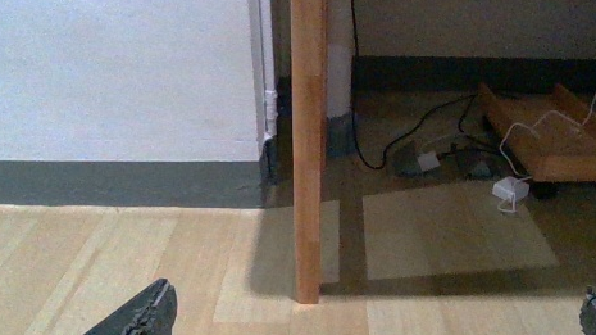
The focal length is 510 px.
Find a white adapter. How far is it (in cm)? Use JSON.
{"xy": [510, 190], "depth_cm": 109.4}
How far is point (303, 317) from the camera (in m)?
0.807
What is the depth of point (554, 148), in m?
1.178
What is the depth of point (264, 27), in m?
0.914
